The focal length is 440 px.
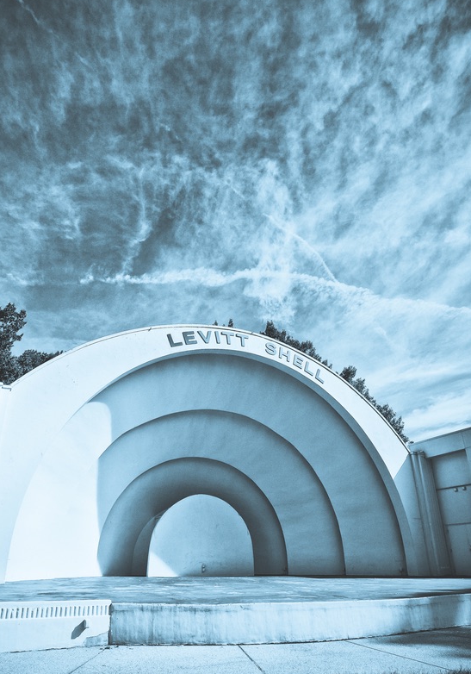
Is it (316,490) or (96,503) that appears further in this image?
(316,490)

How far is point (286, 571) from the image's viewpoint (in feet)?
65.0

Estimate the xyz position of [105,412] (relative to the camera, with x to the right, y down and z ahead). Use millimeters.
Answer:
(-4936, 2907, 16288)

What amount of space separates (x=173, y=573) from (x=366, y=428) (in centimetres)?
1002

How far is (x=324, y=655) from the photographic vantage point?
5200 millimetres

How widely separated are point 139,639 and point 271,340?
14.0 m

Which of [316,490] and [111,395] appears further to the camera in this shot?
[316,490]

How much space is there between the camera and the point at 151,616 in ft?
18.9

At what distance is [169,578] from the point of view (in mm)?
15429

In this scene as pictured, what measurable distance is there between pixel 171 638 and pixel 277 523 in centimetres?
1600

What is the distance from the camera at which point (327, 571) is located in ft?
62.7

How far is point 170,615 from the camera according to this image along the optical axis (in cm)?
574

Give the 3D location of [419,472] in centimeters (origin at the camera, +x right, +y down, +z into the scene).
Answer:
(796, 596, 1925)

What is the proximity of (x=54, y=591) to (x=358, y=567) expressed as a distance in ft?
45.1

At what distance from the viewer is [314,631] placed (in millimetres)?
6110

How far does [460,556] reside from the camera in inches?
717

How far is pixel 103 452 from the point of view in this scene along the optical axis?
1676 centimetres

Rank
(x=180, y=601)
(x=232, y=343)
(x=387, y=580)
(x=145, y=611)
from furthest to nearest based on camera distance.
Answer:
(x=232, y=343) → (x=387, y=580) → (x=180, y=601) → (x=145, y=611)

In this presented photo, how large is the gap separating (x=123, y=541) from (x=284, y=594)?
492 inches

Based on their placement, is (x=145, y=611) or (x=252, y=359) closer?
(x=145, y=611)

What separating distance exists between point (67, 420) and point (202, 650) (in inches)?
416

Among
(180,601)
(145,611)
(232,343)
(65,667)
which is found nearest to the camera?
(65,667)

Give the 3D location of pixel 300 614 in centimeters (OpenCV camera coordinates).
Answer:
(92, 393, 611)
